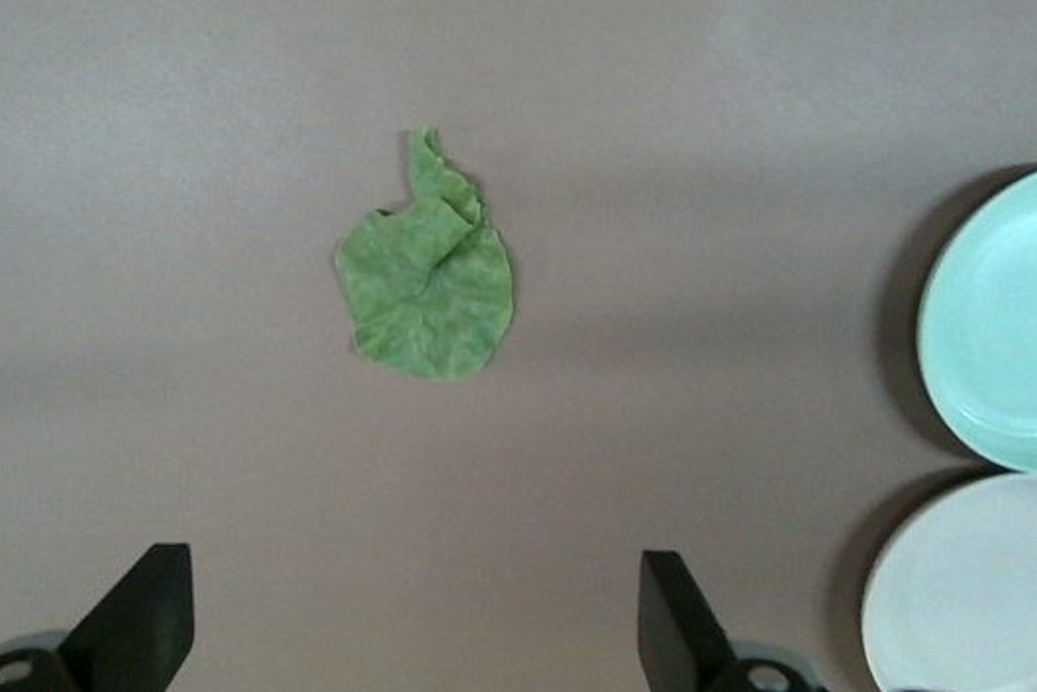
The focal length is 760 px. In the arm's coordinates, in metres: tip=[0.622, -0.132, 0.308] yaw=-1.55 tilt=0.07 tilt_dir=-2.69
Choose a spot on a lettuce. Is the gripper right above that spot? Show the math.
Lettuce: at (428, 281)
Where the gripper would land: (432, 323)
Offset right in the image ≈ -0.001 m
Offset up in the image ≈ 0.027 m
Image right, in the arm's axes = (cos(yaw), sin(yaw)) = (cos(-1.55), sin(-1.55)) = (0.021, -1.000)
Image up, in the arm's axes = (-sin(yaw), cos(yaw)) = (1.000, 0.021)
Move = offset right · image right + offset up · image up = -0.001 · (0.021, -1.000) + 0.027 · (1.000, 0.021) = (0.027, 0.002) m
Goal = tip + move = (0.622, -0.132) + (0.027, 0.002) = (0.649, -0.130) m
Length of the move = √(0.027² + 0.002²) = 0.027 m
Lined up (within 0.02 m)? 0.027 ≥ 0.02, so no
